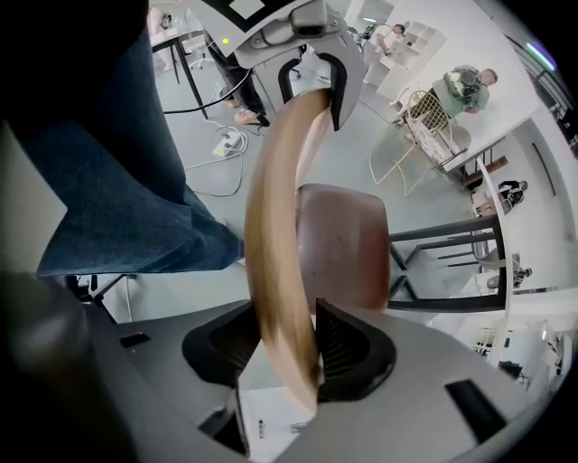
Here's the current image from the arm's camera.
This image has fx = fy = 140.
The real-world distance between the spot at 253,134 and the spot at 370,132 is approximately 126 cm.
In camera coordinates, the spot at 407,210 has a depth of 101 cm.
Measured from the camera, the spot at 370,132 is 118 cm away.
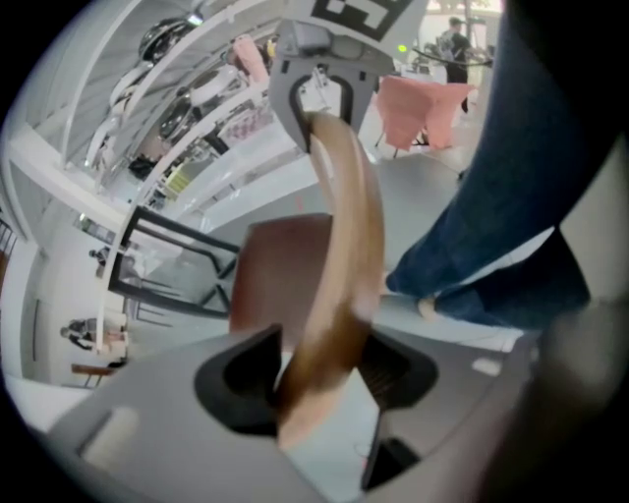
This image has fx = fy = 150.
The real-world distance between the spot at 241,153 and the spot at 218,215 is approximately 88 cm.
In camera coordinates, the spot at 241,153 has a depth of 100 cm.
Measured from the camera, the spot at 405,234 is 76 cm away.
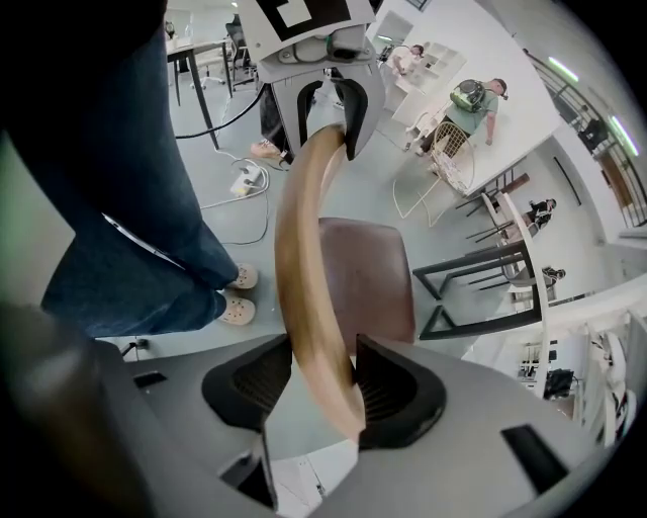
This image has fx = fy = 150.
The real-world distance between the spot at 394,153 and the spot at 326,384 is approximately 219 cm.
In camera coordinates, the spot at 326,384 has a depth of 8 cm.
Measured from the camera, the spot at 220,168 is 79 cm away.
